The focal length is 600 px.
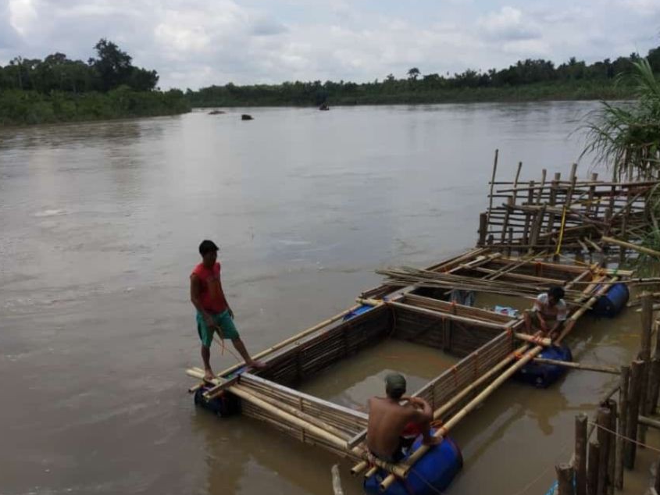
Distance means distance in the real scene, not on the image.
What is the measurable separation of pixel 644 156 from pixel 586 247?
3.06 metres

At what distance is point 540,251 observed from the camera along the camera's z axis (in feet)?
33.1

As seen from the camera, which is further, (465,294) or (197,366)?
(465,294)

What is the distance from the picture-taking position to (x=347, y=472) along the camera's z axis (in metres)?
4.78

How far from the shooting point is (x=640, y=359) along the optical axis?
430 cm

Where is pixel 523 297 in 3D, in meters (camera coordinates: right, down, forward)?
(2.51, 0.65, 7.93)

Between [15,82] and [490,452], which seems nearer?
[490,452]

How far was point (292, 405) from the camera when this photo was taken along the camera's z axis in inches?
203

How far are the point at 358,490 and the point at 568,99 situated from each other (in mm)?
65478

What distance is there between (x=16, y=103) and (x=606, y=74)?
5401 cm

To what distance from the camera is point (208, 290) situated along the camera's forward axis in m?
5.66

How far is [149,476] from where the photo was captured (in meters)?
4.95

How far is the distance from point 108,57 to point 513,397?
7869 cm

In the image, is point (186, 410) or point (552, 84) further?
point (552, 84)

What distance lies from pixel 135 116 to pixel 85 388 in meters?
63.4

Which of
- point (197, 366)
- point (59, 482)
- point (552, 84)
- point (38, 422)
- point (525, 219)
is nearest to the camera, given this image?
point (59, 482)

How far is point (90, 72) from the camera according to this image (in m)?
69.0

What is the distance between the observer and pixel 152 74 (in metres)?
77.7

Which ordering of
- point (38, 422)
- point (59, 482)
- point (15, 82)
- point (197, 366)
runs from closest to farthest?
1. point (59, 482)
2. point (38, 422)
3. point (197, 366)
4. point (15, 82)

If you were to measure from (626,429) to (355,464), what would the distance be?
197cm

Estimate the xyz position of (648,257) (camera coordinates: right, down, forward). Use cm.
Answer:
(325, 10, 628)

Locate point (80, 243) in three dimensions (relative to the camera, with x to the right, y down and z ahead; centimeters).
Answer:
(-533, -7, 1272)

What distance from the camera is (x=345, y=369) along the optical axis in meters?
6.79
